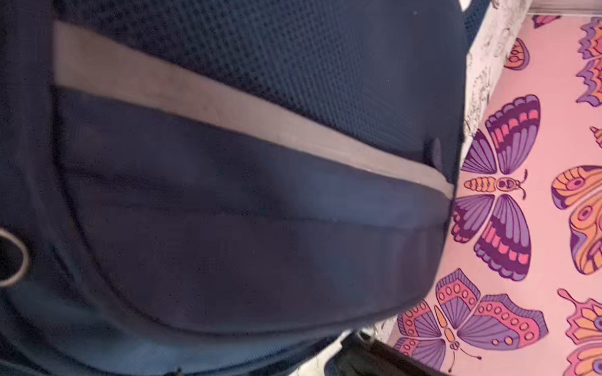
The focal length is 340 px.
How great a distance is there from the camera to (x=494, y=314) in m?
0.625

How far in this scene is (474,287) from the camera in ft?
2.143

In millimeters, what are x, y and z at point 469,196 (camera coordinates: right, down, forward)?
(328, 17, 695)

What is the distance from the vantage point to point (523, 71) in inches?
27.39

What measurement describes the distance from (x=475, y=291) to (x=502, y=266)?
0.063 m

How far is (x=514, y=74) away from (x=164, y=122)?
78.8 centimetres

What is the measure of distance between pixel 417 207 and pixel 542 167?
0.584 m

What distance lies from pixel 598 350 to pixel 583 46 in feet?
1.592

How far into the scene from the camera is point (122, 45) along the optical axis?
0.074 m

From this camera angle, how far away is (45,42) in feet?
0.211

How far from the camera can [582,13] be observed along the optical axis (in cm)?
66.1

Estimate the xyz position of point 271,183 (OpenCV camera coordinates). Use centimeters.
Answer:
(-1.1, -0.1, 11.4)

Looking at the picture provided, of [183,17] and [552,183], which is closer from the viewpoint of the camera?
[183,17]

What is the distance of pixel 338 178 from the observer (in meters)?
0.136

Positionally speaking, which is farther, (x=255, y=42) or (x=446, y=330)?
(x=446, y=330)

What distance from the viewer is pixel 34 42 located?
0.063 m

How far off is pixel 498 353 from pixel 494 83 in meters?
0.446

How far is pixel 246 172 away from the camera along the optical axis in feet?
0.349

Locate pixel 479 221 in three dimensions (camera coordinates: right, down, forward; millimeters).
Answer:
(338, 61, 674)

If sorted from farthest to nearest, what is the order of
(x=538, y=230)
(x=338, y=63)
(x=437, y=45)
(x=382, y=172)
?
(x=538, y=230)
(x=437, y=45)
(x=382, y=172)
(x=338, y=63)

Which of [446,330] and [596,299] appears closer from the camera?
[596,299]

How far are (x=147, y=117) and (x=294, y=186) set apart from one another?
0.182 feet

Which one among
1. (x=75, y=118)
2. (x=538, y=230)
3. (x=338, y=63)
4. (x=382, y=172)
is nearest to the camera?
(x=75, y=118)
